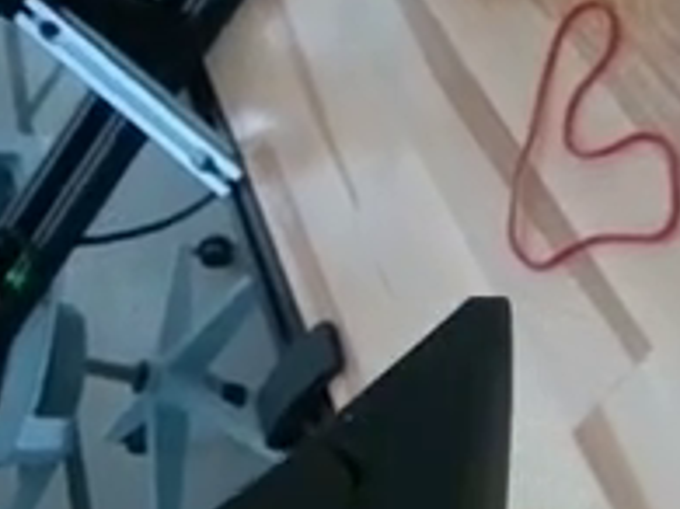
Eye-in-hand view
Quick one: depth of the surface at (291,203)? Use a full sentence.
The scene depth at the surface at (291,203) is 579 mm.
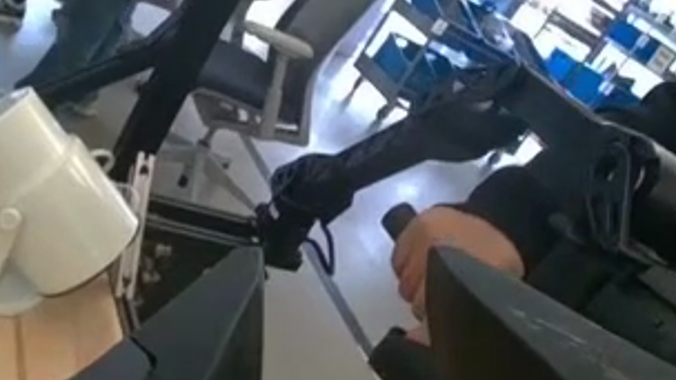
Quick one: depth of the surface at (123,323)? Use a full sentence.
The scene depth at the surface at (123,323) is 684 mm.
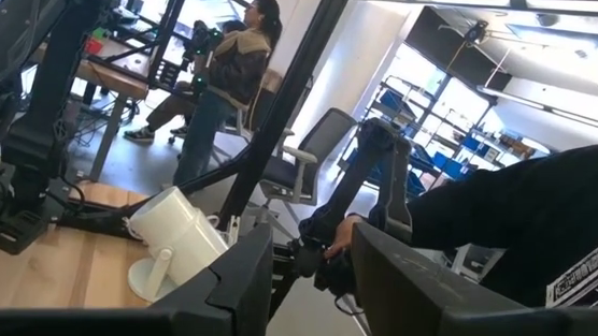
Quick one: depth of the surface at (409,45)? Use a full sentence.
The scene depth at the surface at (409,45) is 5019 mm.
